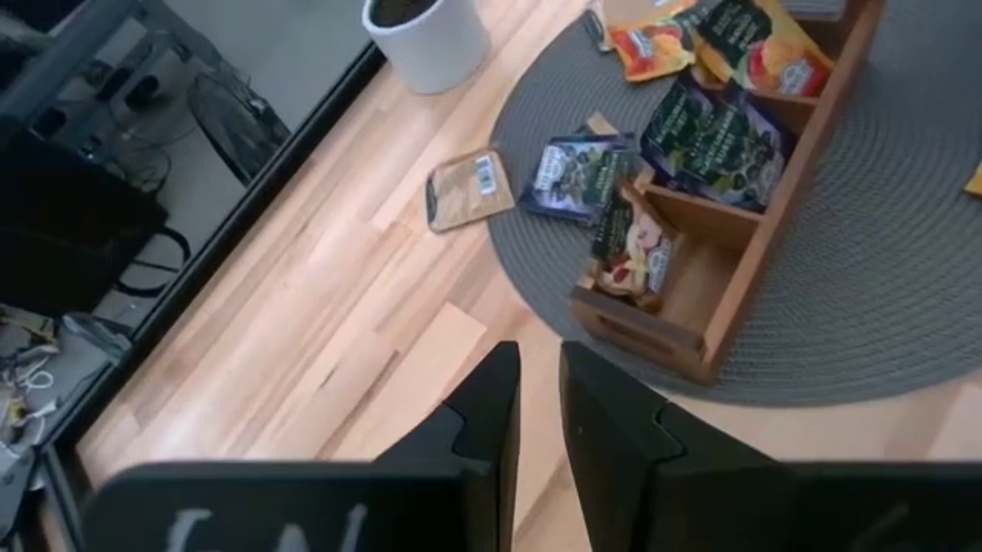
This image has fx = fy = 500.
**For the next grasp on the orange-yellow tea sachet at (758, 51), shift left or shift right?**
Right.

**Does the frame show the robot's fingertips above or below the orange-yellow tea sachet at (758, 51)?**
Below.

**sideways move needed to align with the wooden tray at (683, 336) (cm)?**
7.5 centimetres to the right.

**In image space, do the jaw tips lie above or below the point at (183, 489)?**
Above.

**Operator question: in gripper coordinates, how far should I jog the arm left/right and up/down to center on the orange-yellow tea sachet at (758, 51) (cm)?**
14.8 centimetres to the right, then 8.4 centimetres up.

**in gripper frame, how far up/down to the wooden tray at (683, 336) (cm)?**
4.6 centimetres down.

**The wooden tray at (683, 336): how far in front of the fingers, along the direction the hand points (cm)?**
Approx. 10.7 centimetres.

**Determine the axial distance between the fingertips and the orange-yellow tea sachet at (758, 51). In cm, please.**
Approx. 23.1 centimetres.

